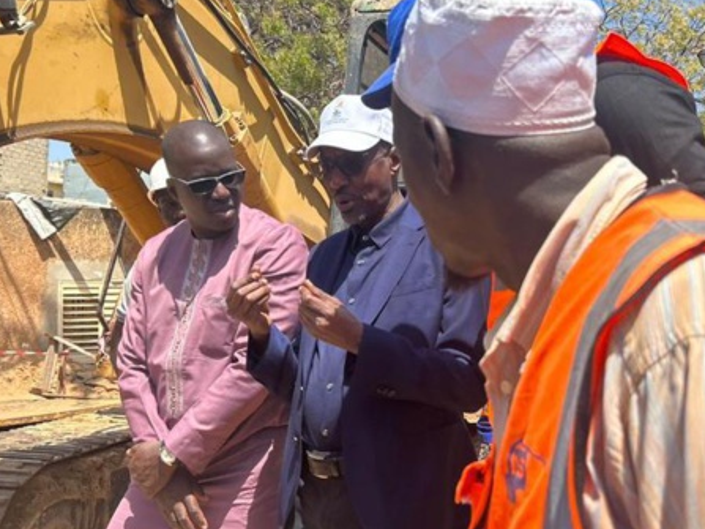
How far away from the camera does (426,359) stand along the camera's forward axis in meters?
2.53

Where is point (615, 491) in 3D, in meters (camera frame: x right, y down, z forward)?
(0.25, 0.22, 0.94)

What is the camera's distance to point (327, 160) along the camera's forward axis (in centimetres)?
292

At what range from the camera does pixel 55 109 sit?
12.5 feet

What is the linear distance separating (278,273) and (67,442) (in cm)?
260

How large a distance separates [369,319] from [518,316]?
1.49m

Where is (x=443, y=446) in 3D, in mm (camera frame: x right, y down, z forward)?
(250, 494, 2690)

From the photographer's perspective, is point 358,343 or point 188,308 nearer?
point 358,343

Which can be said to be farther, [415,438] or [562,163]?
[415,438]

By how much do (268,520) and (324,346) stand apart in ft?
2.31

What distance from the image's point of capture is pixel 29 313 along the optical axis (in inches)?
593

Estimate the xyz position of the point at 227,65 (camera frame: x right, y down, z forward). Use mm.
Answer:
(-619, -992, 4930)

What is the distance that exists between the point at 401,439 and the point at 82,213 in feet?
45.1

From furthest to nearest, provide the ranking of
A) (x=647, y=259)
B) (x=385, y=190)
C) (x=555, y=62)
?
(x=385, y=190)
(x=555, y=62)
(x=647, y=259)

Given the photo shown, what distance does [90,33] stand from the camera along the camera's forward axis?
13.1ft

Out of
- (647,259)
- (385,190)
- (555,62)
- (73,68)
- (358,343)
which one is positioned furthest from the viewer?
(73,68)

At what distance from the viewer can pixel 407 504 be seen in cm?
257

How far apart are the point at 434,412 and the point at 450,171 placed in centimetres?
152

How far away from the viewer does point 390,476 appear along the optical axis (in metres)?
2.58

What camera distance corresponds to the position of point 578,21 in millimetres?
1204

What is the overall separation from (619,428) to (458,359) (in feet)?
5.44

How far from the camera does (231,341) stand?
3.21 m

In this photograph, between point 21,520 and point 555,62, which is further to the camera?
point 21,520
